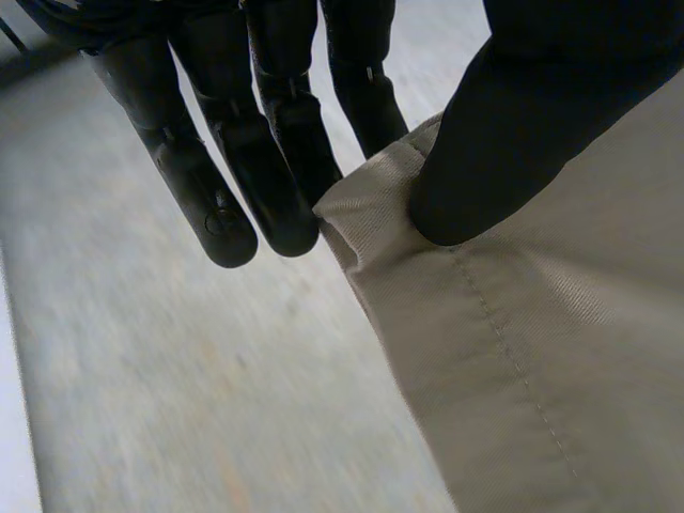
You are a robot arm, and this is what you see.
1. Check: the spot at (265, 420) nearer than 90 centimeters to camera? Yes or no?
Yes
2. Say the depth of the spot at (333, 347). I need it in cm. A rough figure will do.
59 centimeters
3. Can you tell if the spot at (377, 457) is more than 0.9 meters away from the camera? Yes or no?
No
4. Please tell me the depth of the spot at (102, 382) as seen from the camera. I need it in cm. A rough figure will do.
62 centimeters
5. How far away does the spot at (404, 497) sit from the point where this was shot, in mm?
474 millimeters
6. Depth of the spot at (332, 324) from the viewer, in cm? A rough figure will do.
61 centimeters
